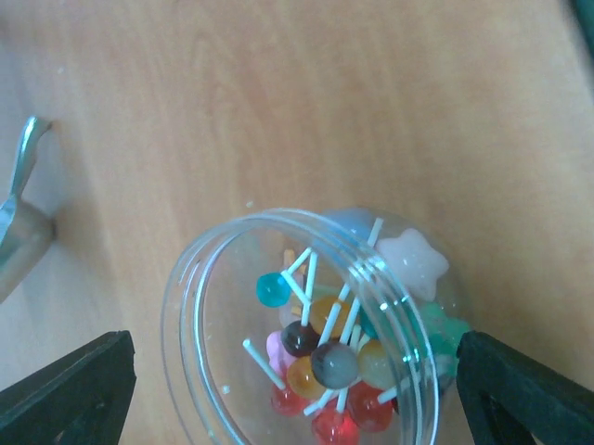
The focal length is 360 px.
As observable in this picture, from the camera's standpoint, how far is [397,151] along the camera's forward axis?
13.0 centimetres

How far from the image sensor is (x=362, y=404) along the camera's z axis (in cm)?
12.5

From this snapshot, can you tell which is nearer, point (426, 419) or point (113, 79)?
point (426, 419)

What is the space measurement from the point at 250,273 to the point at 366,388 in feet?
0.26

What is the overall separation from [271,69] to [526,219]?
0.12 m

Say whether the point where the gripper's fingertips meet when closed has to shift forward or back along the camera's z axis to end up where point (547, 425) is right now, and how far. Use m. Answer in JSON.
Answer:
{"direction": "back", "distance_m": 0.033}

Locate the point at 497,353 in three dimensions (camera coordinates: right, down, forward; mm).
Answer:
(43, 28, 76)

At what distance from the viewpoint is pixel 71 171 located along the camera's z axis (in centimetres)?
28.3

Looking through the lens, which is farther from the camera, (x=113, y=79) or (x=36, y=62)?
(x=36, y=62)

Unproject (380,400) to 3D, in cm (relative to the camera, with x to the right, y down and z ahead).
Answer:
(2.9, 5.8, 11.9)

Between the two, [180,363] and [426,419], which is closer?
[426,419]

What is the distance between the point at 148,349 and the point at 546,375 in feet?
0.77

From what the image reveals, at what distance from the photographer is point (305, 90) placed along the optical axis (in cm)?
15.0

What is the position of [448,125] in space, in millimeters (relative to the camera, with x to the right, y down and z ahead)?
(51, -33, 120)

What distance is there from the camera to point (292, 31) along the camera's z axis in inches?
5.94

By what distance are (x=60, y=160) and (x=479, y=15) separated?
1.002ft

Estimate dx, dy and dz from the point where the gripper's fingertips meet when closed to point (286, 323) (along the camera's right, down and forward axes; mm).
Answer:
(-4, 9, 63)

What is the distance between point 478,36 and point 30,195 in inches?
14.99

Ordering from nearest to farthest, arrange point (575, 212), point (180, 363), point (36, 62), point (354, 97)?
point (575, 212) → point (354, 97) → point (180, 363) → point (36, 62)

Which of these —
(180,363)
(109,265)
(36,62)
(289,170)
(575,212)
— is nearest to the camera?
(575,212)

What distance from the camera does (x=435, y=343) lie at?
109 mm

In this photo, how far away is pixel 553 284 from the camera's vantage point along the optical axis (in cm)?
10.7

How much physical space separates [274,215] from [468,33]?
0.10m

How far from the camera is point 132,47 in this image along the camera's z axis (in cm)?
21.9

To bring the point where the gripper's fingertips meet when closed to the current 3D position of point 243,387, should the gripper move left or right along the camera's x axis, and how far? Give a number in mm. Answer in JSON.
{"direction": "left", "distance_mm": 27}

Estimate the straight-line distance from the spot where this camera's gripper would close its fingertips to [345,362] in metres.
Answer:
0.03

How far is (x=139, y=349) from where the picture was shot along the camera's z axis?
0.25 m
